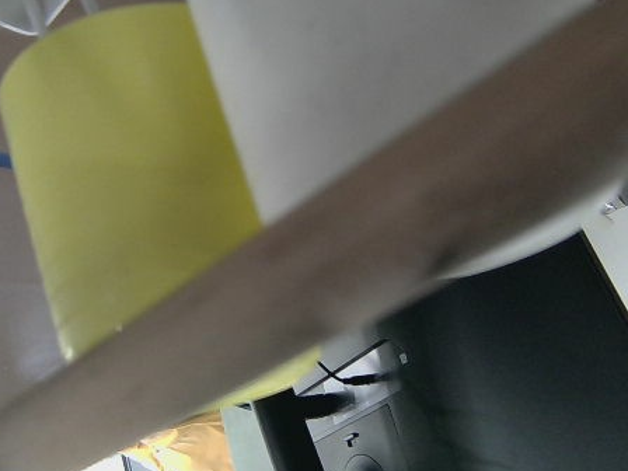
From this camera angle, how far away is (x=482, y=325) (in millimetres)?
488

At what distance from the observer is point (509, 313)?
1.549ft

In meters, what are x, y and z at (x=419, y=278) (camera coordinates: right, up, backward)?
(0.011, -0.004, -0.067)

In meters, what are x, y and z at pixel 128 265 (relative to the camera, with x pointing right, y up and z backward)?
(-0.033, -0.005, -0.112)

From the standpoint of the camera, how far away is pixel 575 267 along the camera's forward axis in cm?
44.0

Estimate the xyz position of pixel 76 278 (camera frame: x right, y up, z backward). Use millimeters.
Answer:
(-43, -8, -115)

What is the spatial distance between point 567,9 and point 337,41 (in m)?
0.03

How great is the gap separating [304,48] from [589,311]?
1.274ft

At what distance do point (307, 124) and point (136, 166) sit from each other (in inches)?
1.43

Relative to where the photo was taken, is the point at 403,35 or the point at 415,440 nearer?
the point at 403,35

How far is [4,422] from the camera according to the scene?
0.276 ft

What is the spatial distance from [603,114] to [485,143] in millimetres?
11

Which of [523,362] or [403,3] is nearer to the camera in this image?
[403,3]

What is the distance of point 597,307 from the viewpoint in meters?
0.43

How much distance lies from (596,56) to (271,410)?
0.52m

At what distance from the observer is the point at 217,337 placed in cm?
6.8

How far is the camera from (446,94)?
8.8 cm

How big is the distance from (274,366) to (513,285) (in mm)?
426

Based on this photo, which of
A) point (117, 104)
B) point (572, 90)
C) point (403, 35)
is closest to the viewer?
point (572, 90)

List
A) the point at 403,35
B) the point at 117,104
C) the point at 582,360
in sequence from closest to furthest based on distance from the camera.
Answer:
the point at 403,35 → the point at 117,104 → the point at 582,360

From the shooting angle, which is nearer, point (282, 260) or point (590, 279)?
point (282, 260)

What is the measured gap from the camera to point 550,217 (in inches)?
2.70

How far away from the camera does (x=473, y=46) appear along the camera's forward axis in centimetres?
8.9
